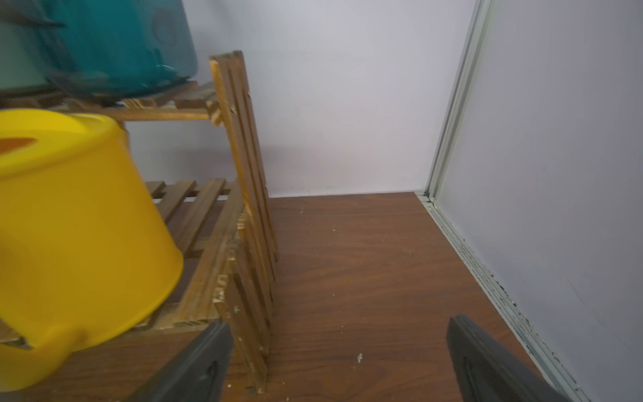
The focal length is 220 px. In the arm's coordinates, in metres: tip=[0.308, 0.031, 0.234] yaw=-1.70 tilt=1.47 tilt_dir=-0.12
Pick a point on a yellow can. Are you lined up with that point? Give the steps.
Yellow can: pixel (69, 226)
Spot straight below the gripper: below the picture
Error right in the picture ≈ -0.139 m
Error up in the picture ≈ 0.038 m
Picture right, in the arm's axes = (cos(yaw), sin(yaw)) = (cos(-1.70), sin(-1.70)) = (-0.129, -0.992)
Picture up, in the arm's axes = (-sin(yaw), cos(yaw)) = (0.992, -0.129)
Move = error right × picture right + error up × picture up = -0.139 × (-0.129, -0.992) + 0.038 × (0.992, -0.129) = (0.056, 0.133) m
New position = tip + move = (0.308, 0.031) + (0.056, 0.133) = (0.364, 0.164) m
Length of the move = √(0.056² + 0.133²) = 0.144 m
Lined up (within 0.02 m)? 0.144 ≥ 0.02, so no
